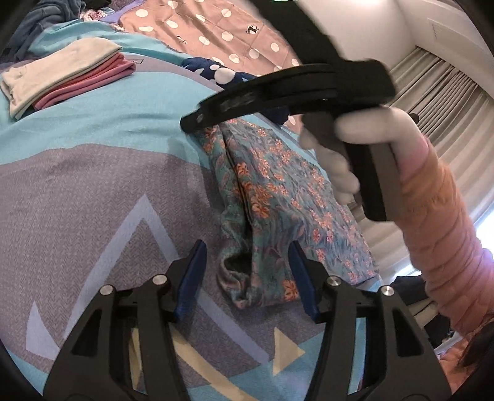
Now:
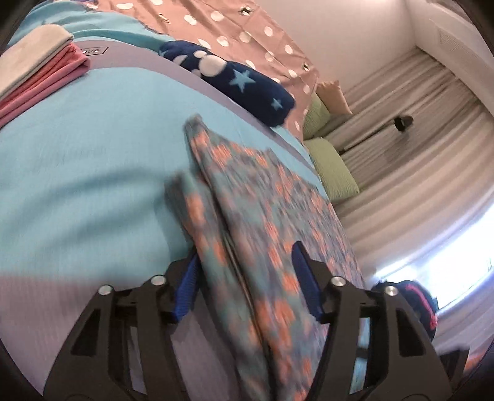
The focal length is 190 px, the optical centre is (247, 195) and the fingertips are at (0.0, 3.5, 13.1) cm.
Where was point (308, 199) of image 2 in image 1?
[308, 172]
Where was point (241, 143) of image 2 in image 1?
[246, 121]
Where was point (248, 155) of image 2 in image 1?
[250, 126]
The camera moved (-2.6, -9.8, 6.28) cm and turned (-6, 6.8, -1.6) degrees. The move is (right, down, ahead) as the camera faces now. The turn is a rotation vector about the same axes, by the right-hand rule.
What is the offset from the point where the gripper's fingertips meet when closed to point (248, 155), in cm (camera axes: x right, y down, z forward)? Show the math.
In image 1: (250, 126)
Lens distortion: small
Corrected for the turn = (250, 126) rotated by (6, -6.8, 1.6) degrees = (229, 102)
Shift in y = 102 - 155 = -53 px
Pixels from centre = 102 - 195 = -93 px
Depth = (focal length * move down - pixels from centre * move ahead) / shift = (190 * (-9.8) - (-93) * 6.28) / (-53) = (-1862 - (-584.04)) / (-53) = -1277.96 / (-53) = 24.1 cm
Right of the camera ~ 0.2 cm
Down from the camera ~ -5.3 cm
Offset = (right, down, depth) - fingertips = (0.2, -5.3, 24.1) - (0.0, 3.5, 13.1) = (0.2, -8.8, 11.0) cm
Is that point where the fingertips would close? no
